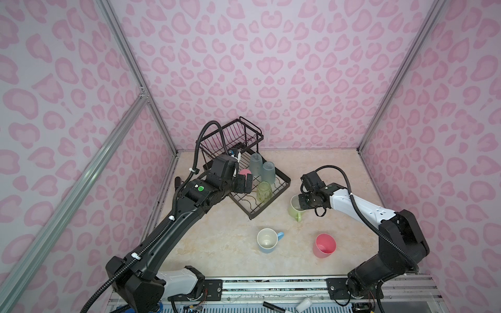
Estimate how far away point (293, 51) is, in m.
0.845
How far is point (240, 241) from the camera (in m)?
0.873
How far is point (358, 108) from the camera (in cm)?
104.7
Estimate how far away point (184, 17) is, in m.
0.750
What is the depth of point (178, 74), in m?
0.906
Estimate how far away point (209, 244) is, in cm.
86.7
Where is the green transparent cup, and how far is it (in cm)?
(264, 190), 91.9 cm
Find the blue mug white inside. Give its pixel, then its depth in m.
(267, 238), 0.856 m
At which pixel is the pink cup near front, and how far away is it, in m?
(324, 245), 0.848 m
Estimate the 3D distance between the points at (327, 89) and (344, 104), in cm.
14.2
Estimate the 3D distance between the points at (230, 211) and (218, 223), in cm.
7.9
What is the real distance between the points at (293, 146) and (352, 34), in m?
0.630
